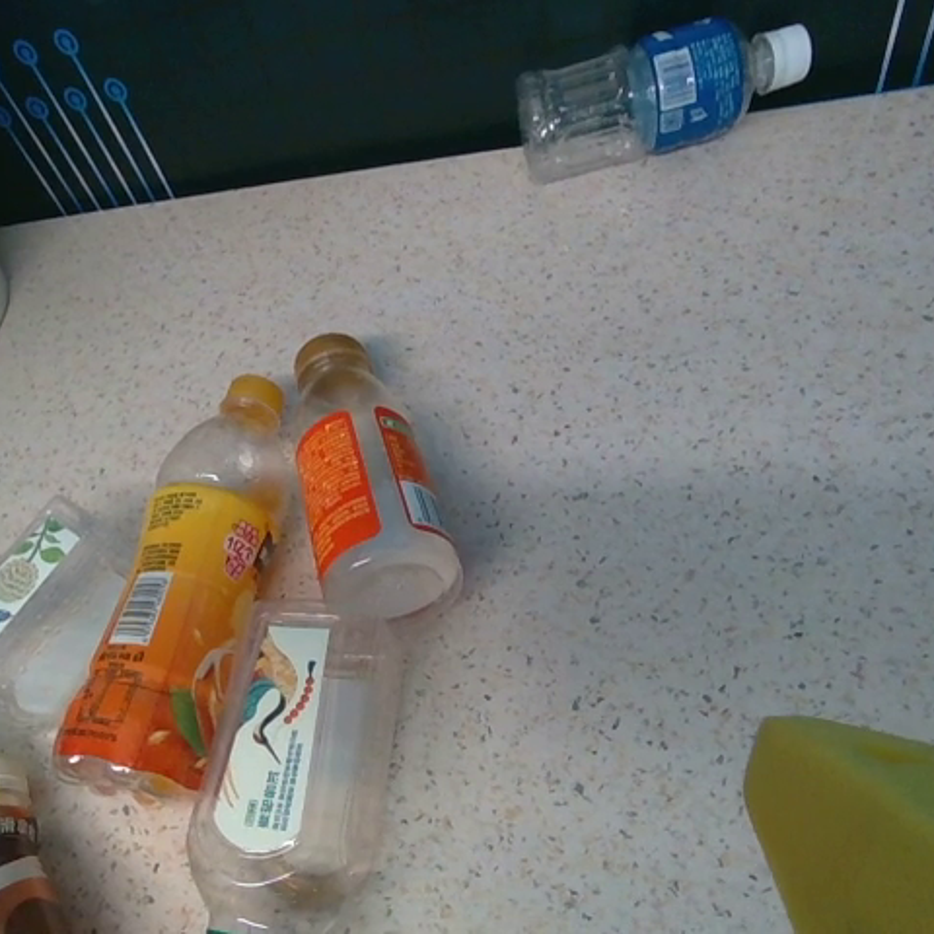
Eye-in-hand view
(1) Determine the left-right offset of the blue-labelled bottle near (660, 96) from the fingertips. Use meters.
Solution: It comes to 0.168 m right.
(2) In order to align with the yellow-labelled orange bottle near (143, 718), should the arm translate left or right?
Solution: The yellow-labelled orange bottle near (143, 718)? left.
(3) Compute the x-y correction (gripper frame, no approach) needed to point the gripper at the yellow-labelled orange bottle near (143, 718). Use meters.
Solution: Move 0.080 m left and 0.132 m down.
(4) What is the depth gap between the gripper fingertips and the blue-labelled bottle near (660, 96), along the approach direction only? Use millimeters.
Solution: Still 407 mm.
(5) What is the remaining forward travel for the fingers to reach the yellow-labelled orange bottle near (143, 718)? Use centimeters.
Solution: 14.2 cm along the approach axis.
